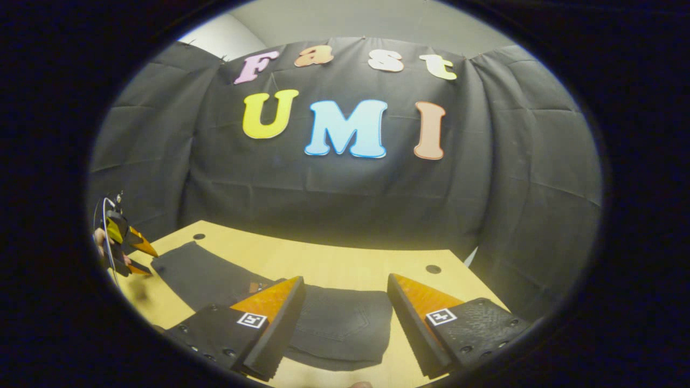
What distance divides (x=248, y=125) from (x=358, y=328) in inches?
41.47

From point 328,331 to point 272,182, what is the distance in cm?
75.9

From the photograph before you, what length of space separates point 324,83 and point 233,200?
2.787ft

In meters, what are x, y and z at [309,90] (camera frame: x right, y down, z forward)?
(-0.154, -0.674, 0.676)

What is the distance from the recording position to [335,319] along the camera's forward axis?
0.26 meters

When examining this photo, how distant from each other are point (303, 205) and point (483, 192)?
0.88 m

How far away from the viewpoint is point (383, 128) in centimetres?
66.9

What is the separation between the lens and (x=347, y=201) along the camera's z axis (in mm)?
773

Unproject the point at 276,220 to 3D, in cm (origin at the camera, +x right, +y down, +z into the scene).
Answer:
(-31.9, 5.1, 84.9)

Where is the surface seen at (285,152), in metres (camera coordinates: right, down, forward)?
(-0.255, -0.310, 0.766)

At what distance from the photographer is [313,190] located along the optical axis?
0.79 metres

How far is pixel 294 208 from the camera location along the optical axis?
81.9 cm

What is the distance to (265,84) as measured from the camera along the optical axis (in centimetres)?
69.2

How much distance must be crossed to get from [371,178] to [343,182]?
0.408 feet

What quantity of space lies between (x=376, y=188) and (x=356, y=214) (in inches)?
6.13

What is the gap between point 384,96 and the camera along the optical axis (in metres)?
0.63

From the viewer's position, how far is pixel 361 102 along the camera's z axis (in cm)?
65.1

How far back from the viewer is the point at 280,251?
58.0cm
